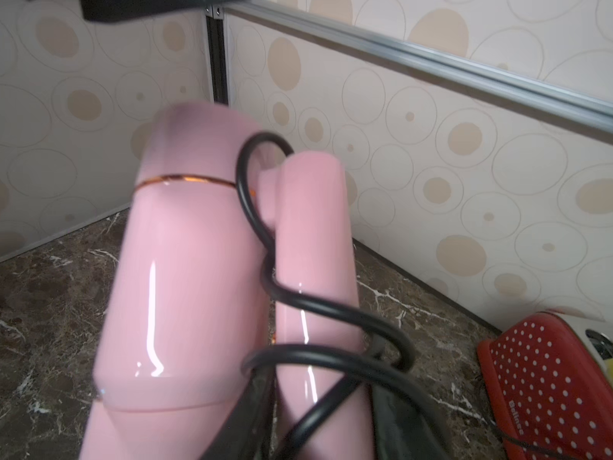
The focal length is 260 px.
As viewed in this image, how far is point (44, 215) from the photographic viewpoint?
606 mm

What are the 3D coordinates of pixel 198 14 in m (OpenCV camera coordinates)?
(-0.268, -0.502, 0.658)

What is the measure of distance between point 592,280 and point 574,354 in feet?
0.669

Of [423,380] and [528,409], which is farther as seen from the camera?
[423,380]

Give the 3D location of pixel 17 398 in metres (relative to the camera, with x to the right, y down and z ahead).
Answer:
(-0.403, 0.219, 0.386)

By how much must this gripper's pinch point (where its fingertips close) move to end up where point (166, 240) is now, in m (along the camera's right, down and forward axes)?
(-0.057, -0.046, 0.002)

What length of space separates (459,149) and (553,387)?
0.385 m

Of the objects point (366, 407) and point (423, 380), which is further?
point (423, 380)

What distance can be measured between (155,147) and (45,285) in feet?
1.919

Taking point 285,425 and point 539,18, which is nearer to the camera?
point 285,425

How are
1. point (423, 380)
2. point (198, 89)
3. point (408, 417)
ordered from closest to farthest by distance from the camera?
point (408, 417) < point (423, 380) < point (198, 89)

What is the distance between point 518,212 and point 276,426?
0.575 meters

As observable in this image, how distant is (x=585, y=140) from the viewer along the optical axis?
36.9cm

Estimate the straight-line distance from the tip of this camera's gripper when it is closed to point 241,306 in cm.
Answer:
3.9

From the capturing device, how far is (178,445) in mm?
84

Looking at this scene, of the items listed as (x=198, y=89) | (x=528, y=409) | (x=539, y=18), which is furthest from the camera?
(x=198, y=89)

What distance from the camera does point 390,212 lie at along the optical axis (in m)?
0.640

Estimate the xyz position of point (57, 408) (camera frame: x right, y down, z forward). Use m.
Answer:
(-0.347, 0.233, 0.383)

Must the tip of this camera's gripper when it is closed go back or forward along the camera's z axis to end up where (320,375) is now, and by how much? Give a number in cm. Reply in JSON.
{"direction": "back", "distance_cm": 1.9}

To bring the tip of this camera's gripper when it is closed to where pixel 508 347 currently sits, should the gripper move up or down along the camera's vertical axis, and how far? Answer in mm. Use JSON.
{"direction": "down", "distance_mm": 146}

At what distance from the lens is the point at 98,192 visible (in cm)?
66.9

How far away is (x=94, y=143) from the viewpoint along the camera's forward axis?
61.6 centimetres

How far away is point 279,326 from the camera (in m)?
0.087

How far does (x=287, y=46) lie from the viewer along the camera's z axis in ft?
1.983

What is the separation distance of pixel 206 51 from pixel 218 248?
31.59 inches

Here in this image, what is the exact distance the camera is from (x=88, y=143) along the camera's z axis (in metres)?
0.607

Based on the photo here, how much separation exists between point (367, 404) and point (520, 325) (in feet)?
1.657
